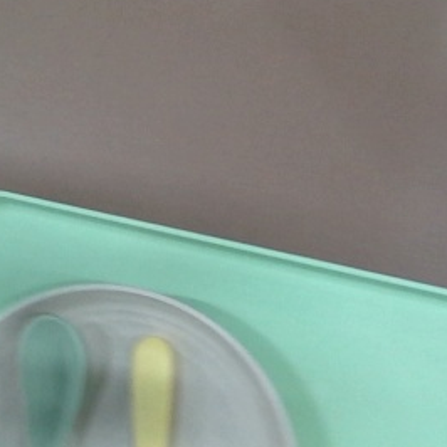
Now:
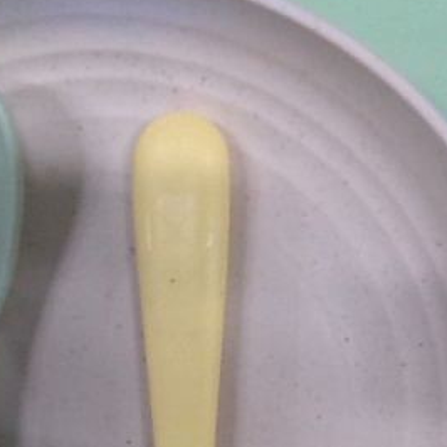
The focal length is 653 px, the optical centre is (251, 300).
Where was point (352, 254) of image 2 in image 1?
[226, 399]
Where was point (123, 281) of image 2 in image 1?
[127, 408]
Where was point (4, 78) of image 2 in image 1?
[80, 319]
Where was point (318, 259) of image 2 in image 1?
[211, 401]
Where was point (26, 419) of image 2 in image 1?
out of view
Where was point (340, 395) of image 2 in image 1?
out of view
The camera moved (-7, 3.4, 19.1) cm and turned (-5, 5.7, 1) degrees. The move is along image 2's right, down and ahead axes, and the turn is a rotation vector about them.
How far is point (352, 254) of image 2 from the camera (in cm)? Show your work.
Match in image 1: (226, 399)
Lens distortion: small
Without the rotation = (226, 399) rotated by (5, -5.7, -1) degrees = (162, 343)
Shift in x = 162 − 352 = -190 px
Pixels from centre = 162 − 251 = -89 px
Depth = (focal length × move right − pixels from centre × move ahead) / shift = (653 × (-7) − (-89) × 19.1) / (-190) = (-4571 − (-1699.9)) / (-190) = -2871.1 / (-190) = 15.1 cm
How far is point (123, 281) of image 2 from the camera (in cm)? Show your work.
Match in image 1: (127, 408)
Lens distortion: small
Without the rotation = (127, 408) rotated by (5, -5.7, -1) degrees = (61, 355)
Shift in y = 355 − 281 = 74 px
Pixels from centre = 355 − 300 = 55 px
Depth = (focal length × move down − pixels from centre × move ahead) / shift = (653 × 3.4 − 55 × 19.1) / 74 = (2220.2 − 1050.5) / 74 = 1169.7 / 74 = 15.8 cm
